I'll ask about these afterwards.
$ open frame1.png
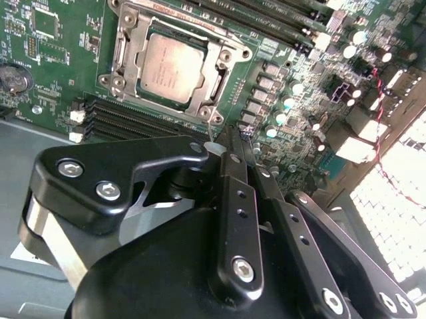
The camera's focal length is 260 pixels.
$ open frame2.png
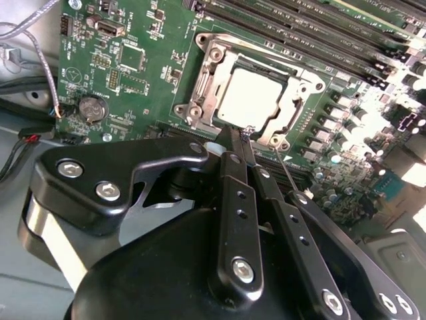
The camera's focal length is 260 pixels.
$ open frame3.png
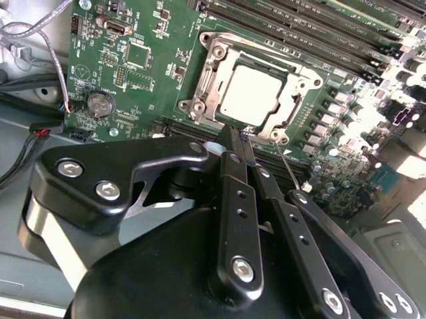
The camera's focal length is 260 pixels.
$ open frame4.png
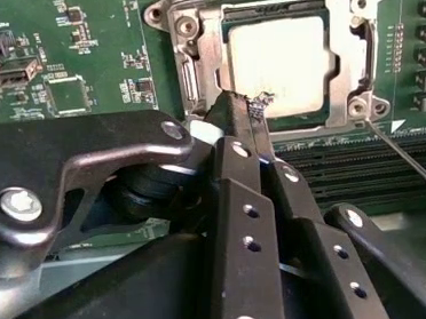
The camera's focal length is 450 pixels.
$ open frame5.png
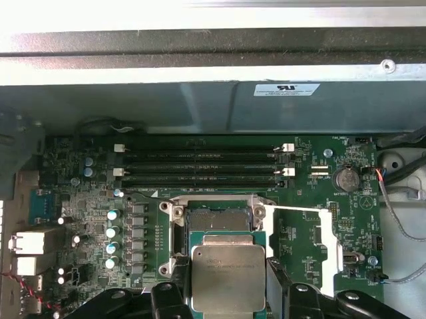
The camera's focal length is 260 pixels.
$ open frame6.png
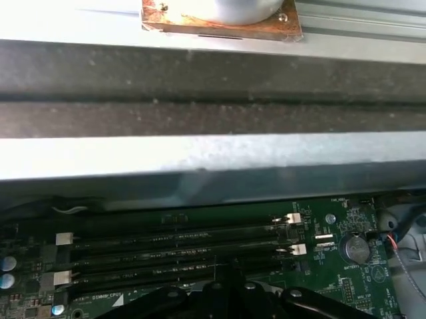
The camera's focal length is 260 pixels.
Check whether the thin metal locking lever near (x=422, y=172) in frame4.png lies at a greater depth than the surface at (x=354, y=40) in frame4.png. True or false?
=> true
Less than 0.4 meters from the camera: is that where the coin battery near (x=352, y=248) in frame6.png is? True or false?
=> true
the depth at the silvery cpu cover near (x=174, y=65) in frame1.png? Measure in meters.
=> ~0.187 meters
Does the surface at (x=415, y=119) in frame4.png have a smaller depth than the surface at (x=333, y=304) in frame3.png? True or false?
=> false
